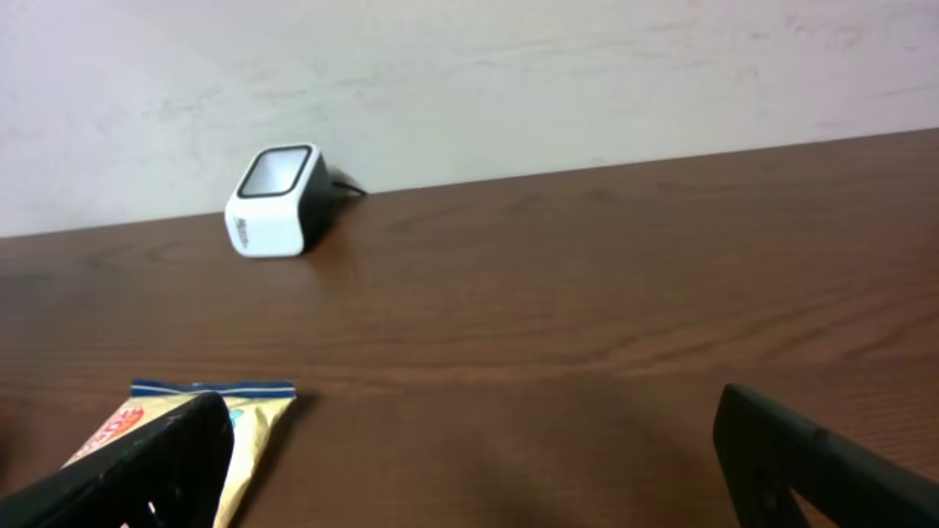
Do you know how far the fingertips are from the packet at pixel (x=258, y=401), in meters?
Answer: 0.251 m
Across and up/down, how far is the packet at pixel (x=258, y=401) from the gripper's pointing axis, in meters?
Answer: 0.133 m left, then 0.135 m down
